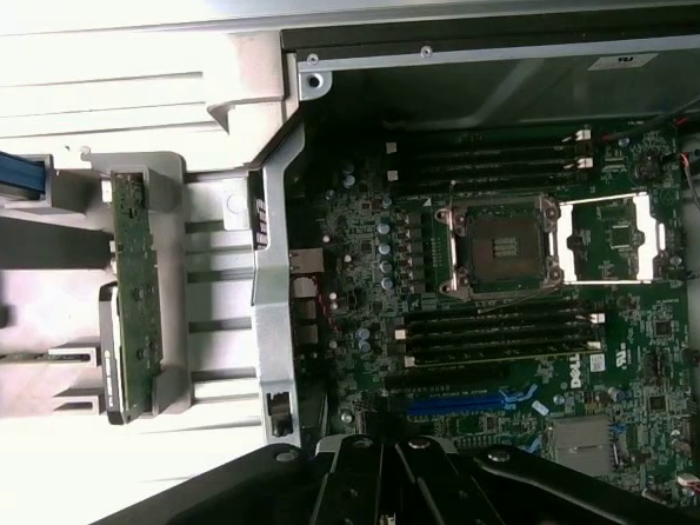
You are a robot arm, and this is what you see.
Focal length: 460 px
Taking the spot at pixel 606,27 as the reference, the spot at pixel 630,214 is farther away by fourteen centimetres.
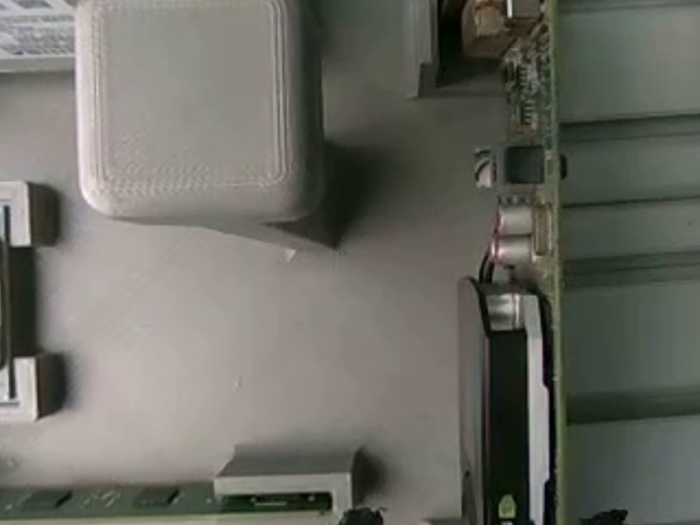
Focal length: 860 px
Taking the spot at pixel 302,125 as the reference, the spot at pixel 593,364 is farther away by fourteen centimetres.
